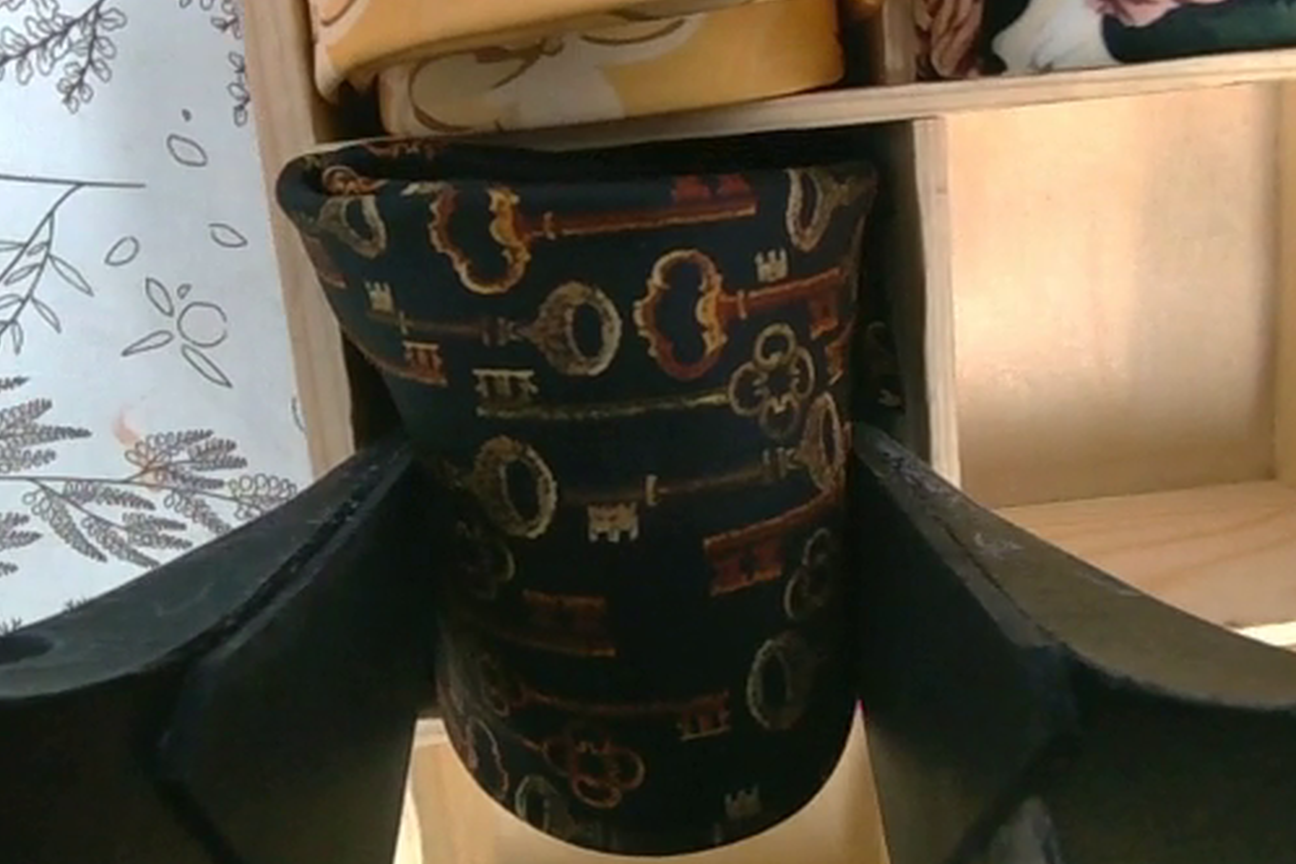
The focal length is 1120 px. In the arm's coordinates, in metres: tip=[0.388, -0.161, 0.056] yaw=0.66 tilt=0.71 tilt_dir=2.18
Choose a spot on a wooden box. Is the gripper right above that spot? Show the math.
Wooden box: at (1227, 243)
Going straight down, the gripper lands at: (629, 446)
Offset right in the image: about 0.103 m
Offset up in the image: about 0.022 m
Image right, in the arm's axes = (cos(yaw), sin(yaw)) = (cos(0.66), sin(0.66)) = (0.790, 0.613)
Image up, in the arm's axes = (-sin(yaw), cos(yaw)) = (-0.613, 0.790)
Move = offset right * image right + offset up * image up = 0.103 * (0.790, 0.613) + 0.022 * (-0.613, 0.790) = (0.068, 0.081) m
New position = tip + move = (0.388, -0.161) + (0.068, 0.081) = (0.456, -0.080) m
Distance to move = sqrt(0.068^2 + 0.081^2) = 0.106 m
Lined up (within 0.02 m)? 0.106 >= 0.02, so no
